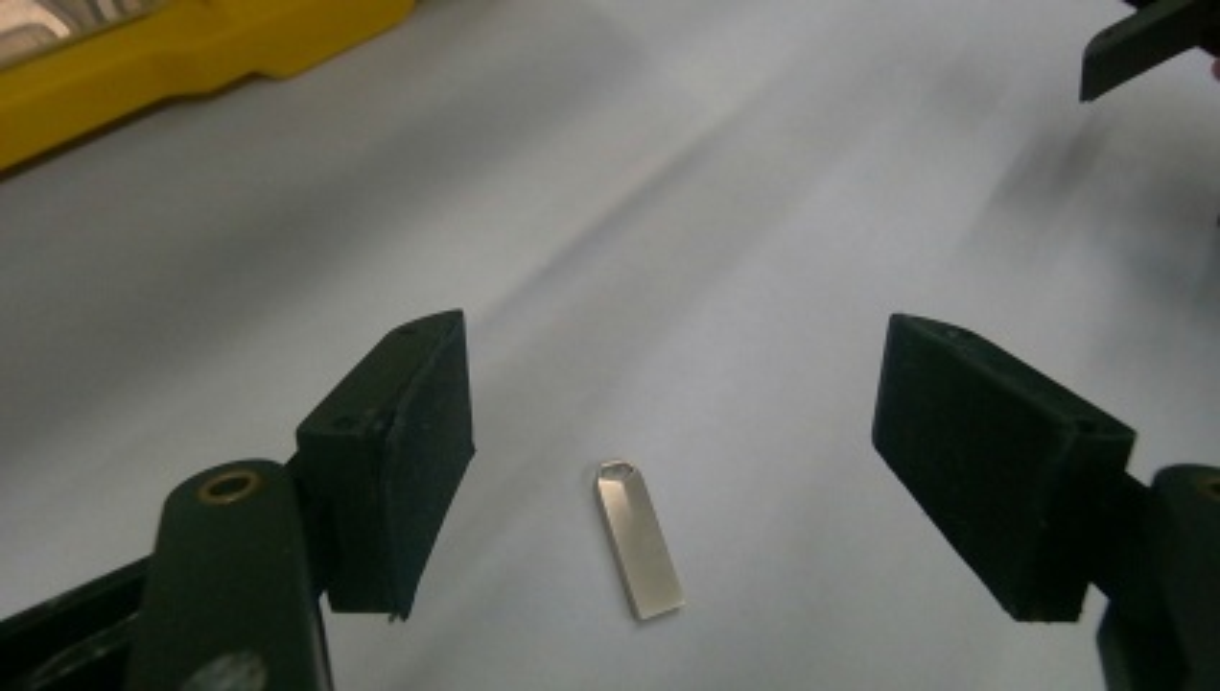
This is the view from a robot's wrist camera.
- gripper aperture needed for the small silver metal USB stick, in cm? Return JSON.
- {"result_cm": 1.3}
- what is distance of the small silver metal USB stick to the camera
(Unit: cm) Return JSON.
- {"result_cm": 15.5}
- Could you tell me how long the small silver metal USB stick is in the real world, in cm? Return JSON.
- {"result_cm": 3.9}
